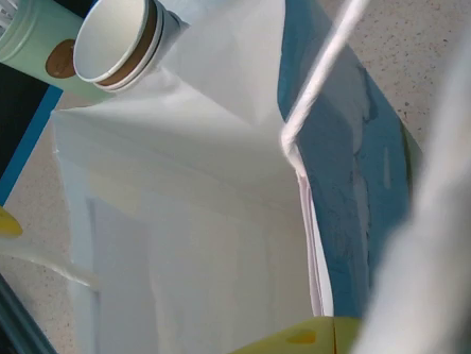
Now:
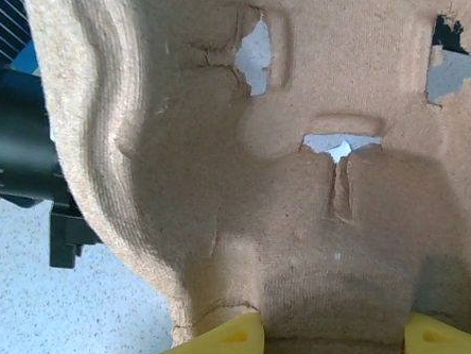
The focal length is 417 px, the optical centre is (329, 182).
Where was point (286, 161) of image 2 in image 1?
out of view
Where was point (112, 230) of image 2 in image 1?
moved
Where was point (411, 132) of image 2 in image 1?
out of view
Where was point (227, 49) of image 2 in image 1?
out of view
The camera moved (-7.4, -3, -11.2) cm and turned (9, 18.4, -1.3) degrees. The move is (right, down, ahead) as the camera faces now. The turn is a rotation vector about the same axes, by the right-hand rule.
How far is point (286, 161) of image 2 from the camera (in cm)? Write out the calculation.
Same point in image 1: out of view, so can't triangulate
Depth by eye ≈ 10.8 cm
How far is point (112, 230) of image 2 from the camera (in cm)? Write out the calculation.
Same point in image 1: it moved, so can't triangulate
Depth by eye ≈ 7.9 cm
